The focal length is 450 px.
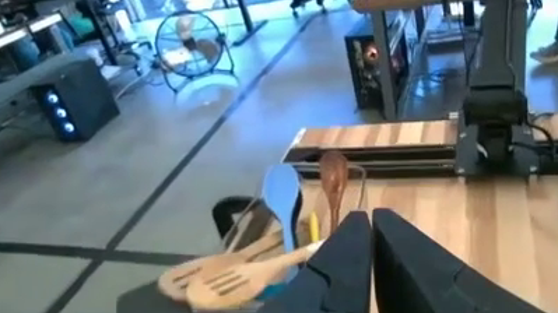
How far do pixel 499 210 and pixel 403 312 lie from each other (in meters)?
0.636

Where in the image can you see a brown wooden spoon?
[336, 182]

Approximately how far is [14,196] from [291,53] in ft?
7.857

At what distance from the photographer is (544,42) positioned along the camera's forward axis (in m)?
2.816

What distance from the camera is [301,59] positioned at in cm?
395.6

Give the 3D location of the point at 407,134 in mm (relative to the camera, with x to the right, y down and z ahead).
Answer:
(251, -42, 861)

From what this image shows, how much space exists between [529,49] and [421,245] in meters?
3.246

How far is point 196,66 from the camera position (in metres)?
4.160

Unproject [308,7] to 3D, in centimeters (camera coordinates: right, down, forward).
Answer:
(34.3, -169.4, 512.5)

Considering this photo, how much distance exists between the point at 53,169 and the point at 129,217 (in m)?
1.124

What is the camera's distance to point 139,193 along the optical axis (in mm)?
2719

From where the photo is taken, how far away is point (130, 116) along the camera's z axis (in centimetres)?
381.4

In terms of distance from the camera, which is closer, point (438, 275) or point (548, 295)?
point (438, 275)

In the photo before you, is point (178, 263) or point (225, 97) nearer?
point (178, 263)

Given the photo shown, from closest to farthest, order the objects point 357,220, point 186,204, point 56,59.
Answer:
point 357,220
point 186,204
point 56,59

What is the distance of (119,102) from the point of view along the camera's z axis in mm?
4153

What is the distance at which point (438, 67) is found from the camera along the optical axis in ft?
9.265

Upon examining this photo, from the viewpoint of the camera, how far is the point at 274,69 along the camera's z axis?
3.913 metres
